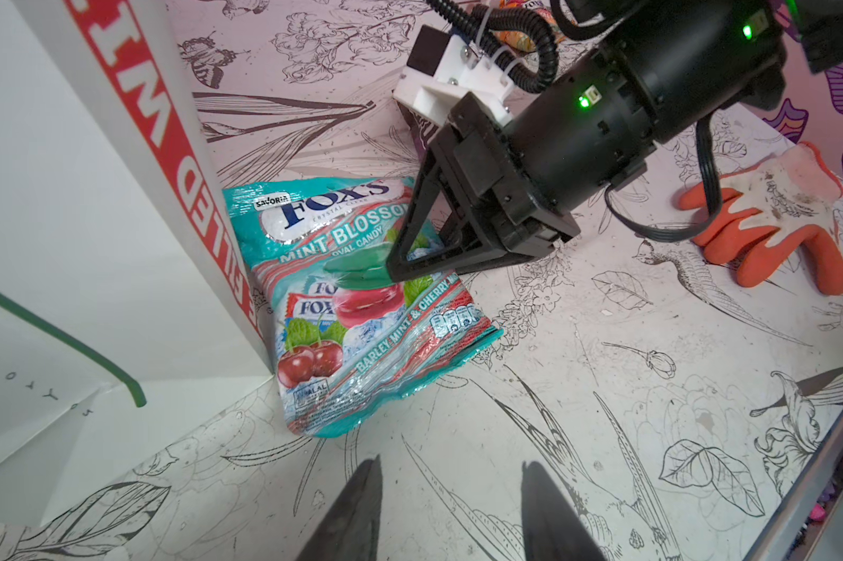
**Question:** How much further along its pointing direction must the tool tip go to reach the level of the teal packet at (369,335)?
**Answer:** The teal packet is 0.101 meters ahead.

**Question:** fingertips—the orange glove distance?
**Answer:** Estimated at 0.437 meters.

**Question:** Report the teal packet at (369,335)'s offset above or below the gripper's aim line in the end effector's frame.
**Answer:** You'd move 0.027 meters down.

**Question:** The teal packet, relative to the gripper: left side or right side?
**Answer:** I'm going with left.

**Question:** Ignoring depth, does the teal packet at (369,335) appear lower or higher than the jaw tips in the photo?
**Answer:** In the photo, the teal packet at (369,335) appears higher than the jaw tips.

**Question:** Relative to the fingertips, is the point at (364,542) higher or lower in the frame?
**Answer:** The point at (364,542) is lower in the frame.

